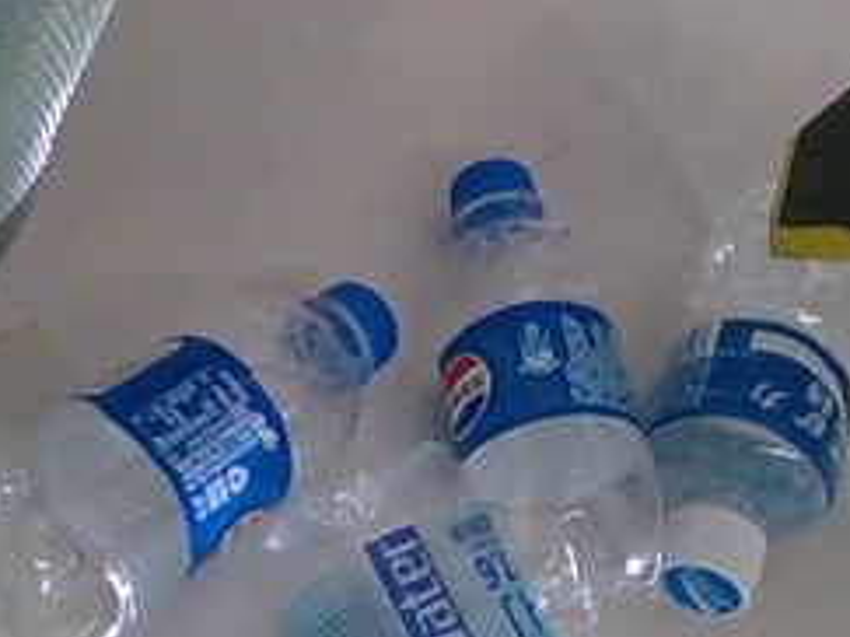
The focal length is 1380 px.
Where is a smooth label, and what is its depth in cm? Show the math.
Position in the image: (197, 407)
Edges: (153, 360), (255, 515)
Span in the image = √((255 - 153)² + (515 - 360)²) = 186 px
True span ≈ 4.9 cm
Distance = focal length × true span / span in the image = 1380 × 4.9 / 186 = 36.4 cm
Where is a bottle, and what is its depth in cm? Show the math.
Position in the image: (96, 509)
Edges: (128, 370), (239, 526)
Span in the image = √((239 - 128)² + (526 - 370)²) = 191 px
True span ≈ 5.0 cm
Distance = focal length × true span / span in the image = 1380 × 5.0 / 191 = 36.1 cm
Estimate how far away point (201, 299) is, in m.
0.443
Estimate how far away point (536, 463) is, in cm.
39.8
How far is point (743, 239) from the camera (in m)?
0.506
